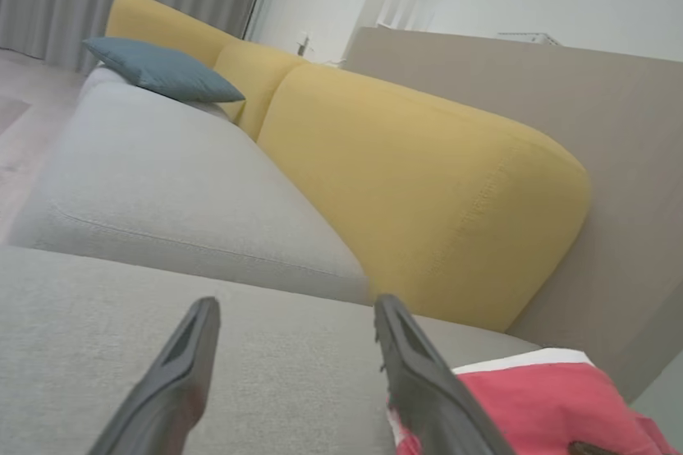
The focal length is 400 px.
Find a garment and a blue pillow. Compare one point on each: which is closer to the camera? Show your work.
Garment: at (551, 401), depth ≈ 26.1 cm
Blue pillow: at (160, 70), depth ≈ 143.8 cm
Compare the depths: 26.1 < 143.8
Closer to the camera: garment
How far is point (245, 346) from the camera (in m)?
0.329
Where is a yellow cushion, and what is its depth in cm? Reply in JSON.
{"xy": [445, 189], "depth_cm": 68.4}
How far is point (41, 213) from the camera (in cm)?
51.2
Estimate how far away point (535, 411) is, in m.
0.261
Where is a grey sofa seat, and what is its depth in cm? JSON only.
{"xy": [160, 195], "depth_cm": 59.7}
